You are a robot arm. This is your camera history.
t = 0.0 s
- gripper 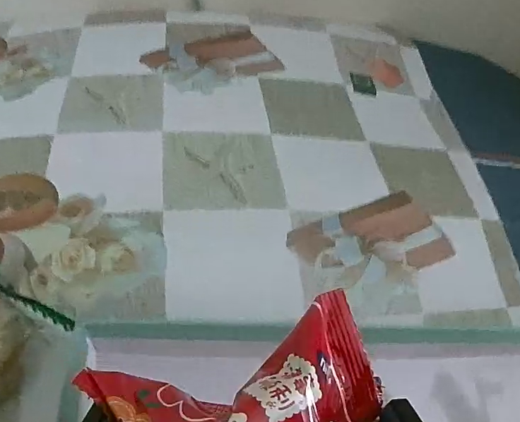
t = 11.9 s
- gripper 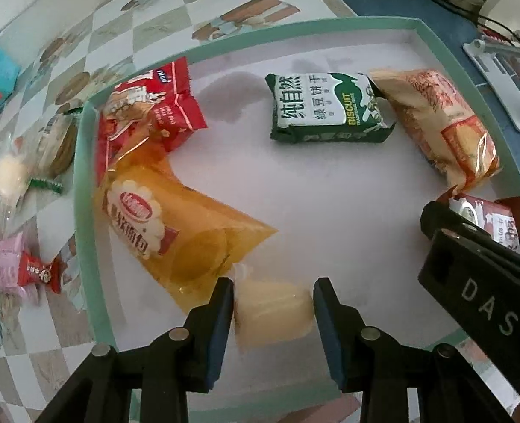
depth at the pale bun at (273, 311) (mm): 111
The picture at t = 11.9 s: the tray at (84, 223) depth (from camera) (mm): 143
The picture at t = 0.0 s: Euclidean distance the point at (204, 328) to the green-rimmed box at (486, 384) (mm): 152
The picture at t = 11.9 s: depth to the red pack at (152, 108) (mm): 137
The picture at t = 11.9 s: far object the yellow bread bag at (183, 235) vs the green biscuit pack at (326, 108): green biscuit pack
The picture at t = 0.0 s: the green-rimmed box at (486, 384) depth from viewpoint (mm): 193
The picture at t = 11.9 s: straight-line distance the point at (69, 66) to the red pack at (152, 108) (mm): 232
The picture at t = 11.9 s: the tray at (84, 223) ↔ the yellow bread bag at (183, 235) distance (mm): 87
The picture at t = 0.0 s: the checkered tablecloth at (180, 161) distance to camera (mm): 242
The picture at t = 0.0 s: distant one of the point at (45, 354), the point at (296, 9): point at (296, 9)
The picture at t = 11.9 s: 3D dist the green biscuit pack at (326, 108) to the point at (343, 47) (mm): 93
